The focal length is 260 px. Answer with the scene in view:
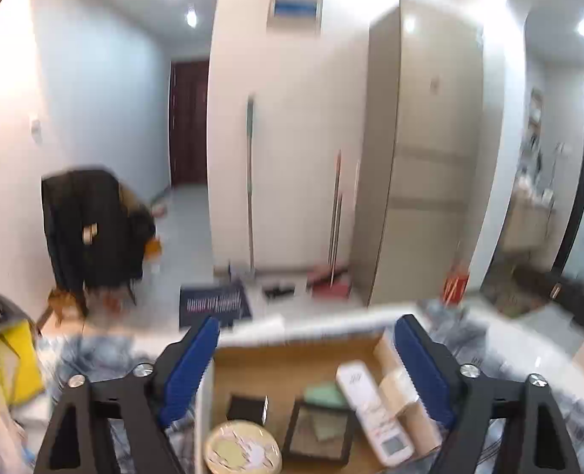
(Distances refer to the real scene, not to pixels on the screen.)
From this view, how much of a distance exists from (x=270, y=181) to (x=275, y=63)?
73.1cm

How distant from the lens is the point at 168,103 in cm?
350.1

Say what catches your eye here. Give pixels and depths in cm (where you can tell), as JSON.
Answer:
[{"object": "yellow bag", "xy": [13, 362]}, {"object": "black coat", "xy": [90, 231], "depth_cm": 102.2}, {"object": "small black box", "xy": [247, 407], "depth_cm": 23.3}, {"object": "round pale tin", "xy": [243, 454], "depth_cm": 17.1}, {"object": "tan carton", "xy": [404, 396], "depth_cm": 23.0}, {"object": "open cardboard box", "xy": [289, 359], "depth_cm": 32.0}]

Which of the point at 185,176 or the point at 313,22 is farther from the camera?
the point at 185,176

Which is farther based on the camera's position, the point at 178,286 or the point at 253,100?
the point at 178,286

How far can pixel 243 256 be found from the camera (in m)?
1.757

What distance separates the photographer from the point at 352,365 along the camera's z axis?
0.985ft

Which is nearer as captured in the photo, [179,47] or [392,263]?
[392,263]

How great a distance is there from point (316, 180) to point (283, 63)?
2.494 ft

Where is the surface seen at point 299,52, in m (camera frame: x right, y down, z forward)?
(0.027, -1.090, 1.258)

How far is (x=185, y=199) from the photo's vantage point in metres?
3.452

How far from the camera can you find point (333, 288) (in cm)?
161.3

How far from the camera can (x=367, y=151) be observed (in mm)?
1422

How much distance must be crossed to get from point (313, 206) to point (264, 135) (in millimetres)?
540

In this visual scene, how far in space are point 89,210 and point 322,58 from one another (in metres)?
1.521

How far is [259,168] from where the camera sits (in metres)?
1.529

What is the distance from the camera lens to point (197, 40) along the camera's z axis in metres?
3.034

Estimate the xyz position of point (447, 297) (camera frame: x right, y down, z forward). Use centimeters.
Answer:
(99.9, 38.8, 143.5)
